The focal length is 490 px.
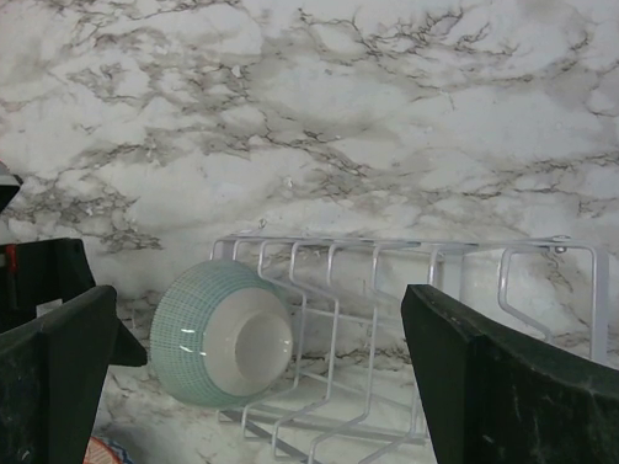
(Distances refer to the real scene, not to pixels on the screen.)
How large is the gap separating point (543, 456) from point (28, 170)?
1.811 feet

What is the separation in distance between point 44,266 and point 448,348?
1.154 ft

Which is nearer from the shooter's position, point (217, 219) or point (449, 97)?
point (449, 97)

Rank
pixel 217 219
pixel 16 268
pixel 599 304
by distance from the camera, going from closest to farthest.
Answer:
pixel 16 268 < pixel 599 304 < pixel 217 219

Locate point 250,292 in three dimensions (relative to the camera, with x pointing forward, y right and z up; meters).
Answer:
(0.330, -0.041, -0.041)

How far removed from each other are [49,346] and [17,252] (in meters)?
0.29

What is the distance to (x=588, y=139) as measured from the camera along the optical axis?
0.40 metres

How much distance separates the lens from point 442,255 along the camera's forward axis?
418 millimetres

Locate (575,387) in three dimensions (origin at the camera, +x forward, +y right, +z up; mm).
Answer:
(71, 38, -22)

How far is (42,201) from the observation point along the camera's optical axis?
0.49 metres

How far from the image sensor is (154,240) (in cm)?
46.7

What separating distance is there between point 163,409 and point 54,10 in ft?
1.45

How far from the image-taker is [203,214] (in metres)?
0.46

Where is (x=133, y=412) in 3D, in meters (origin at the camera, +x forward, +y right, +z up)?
(0.455, -0.170, -0.174)

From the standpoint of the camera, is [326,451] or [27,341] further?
[326,451]

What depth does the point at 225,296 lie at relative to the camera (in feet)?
1.06

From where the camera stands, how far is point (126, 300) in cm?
46.6

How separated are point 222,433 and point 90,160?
0.30 meters

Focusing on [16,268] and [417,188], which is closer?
[16,268]

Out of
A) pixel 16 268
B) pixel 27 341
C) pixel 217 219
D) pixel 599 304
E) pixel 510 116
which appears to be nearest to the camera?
pixel 27 341

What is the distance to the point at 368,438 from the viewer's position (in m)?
0.41

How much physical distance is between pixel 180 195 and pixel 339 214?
0.512 ft

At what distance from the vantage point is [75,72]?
50.1 centimetres
